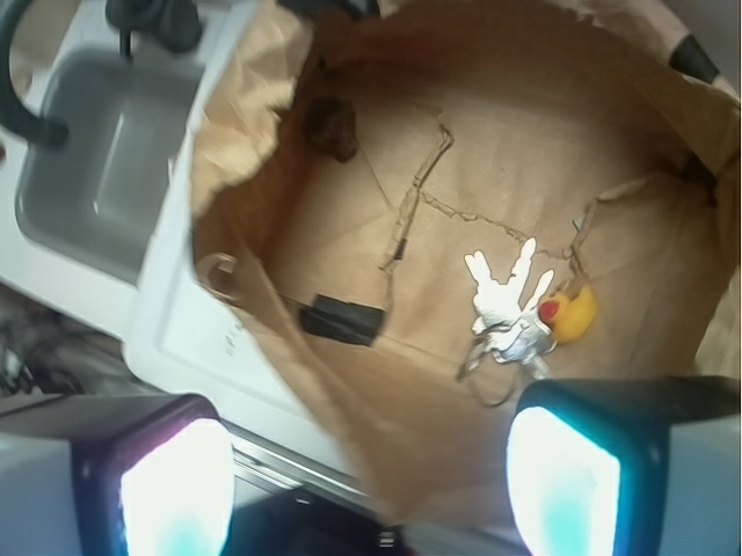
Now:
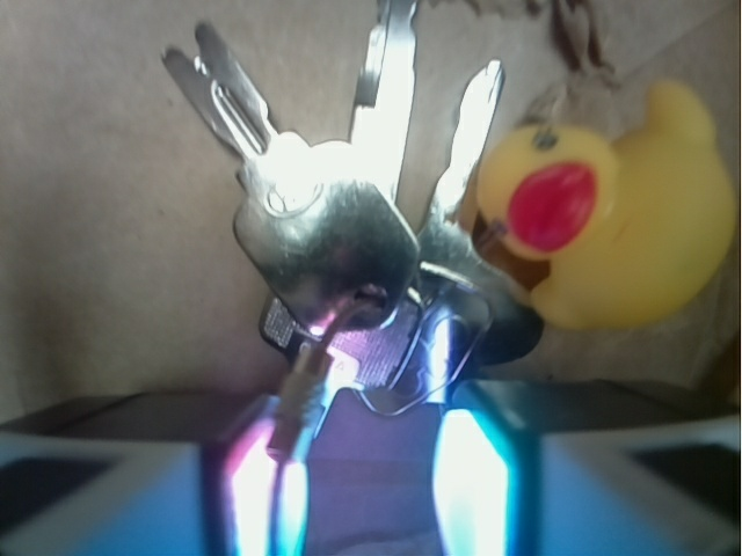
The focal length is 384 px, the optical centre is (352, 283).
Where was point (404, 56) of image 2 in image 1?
[526, 265]
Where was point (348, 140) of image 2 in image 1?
[506, 284]
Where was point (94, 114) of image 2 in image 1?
[448, 266]
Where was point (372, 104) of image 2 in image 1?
[515, 276]
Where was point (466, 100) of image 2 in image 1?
[541, 279]
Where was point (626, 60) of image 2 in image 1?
[596, 274]
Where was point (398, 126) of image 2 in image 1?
[521, 283]
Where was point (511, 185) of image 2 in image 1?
[542, 303]
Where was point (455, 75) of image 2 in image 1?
[539, 272]
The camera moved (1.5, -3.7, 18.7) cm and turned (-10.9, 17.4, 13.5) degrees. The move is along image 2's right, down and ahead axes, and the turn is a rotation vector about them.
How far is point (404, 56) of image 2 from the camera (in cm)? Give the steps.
In image 1: (526, 265)
Lens distortion: small
Without the rotation = (526, 265) rotated by (10.9, -17.4, -13.5) degrees = (386, 169)
Shift in y = 169 - 56 = 113 px
Pixels from centre = 169 - 283 = -114 px
Depth = (focal length * move down - pixels from centre * move ahead) / shift = (384 * (-3.7) - (-114) * 18.7) / 113 = (-1420.8 - (-2131.8)) / 113 = 711 / 113 = 6.3 cm
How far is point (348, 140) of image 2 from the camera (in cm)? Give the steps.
In image 1: (506, 284)
Lens distortion: small
Without the rotation = (506, 284) rotated by (10.9, -17.4, -13.5) degrees = (372, 191)
Shift in y = 191 - 140 = 51 px
Pixels from centre = 191 - 283 = -92 px
Depth = (focal length * move down - pixels from centre * move ahead) / shift = (384 * (-3.7) - (-92) * 18.7) / 51 = (-1420.8 - (-1720.4)) / 51 = 299.6 / 51 = 5.9 cm
